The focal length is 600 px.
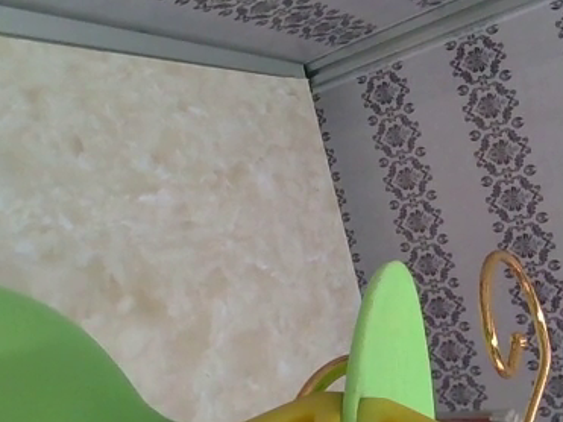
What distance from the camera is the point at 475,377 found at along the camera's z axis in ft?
2.51

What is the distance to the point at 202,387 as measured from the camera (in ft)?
1.73

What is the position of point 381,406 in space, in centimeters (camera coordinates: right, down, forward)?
(1.4, 2.8, 8.4)

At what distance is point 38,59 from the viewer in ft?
1.56

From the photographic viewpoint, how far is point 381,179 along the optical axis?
0.82m

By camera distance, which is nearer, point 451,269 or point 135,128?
point 135,128

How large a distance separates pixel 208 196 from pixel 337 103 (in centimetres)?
32.6

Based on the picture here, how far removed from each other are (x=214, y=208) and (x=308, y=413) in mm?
513

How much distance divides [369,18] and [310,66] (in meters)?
0.13

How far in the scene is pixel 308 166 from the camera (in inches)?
29.25

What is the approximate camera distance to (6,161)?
43.7cm

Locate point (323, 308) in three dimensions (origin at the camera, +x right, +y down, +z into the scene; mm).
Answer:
(51, 114, 699)

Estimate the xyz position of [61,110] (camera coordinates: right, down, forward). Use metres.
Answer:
(-0.170, -0.078, 0.481)

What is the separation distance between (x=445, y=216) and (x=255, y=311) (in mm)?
306

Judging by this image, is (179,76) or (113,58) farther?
(179,76)

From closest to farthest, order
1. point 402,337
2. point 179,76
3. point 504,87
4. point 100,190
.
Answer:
point 402,337
point 100,190
point 179,76
point 504,87

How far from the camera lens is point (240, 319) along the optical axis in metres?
0.59

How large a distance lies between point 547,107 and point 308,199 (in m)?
0.30

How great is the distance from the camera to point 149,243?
1.706 ft

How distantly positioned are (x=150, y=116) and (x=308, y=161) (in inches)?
9.67

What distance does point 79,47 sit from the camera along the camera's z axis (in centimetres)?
51.9

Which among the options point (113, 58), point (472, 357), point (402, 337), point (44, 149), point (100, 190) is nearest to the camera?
point (402, 337)

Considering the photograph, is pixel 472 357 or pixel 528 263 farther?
pixel 472 357
